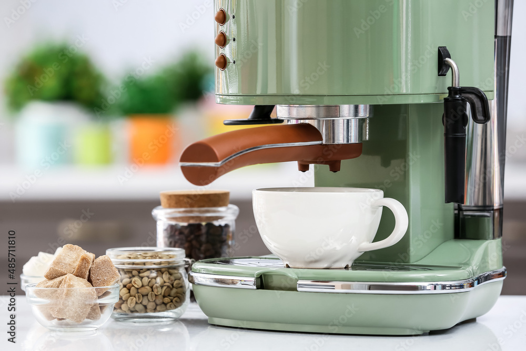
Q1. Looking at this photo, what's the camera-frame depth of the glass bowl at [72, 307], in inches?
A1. About 33.0 in

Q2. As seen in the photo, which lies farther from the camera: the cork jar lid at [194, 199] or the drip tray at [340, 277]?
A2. The cork jar lid

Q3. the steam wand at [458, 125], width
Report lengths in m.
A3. About 0.033 m

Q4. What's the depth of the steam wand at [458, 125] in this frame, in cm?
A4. About 82.8 cm

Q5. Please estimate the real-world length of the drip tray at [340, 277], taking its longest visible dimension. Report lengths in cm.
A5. About 23.6 cm

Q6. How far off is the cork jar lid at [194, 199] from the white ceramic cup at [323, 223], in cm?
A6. About 18.6 cm

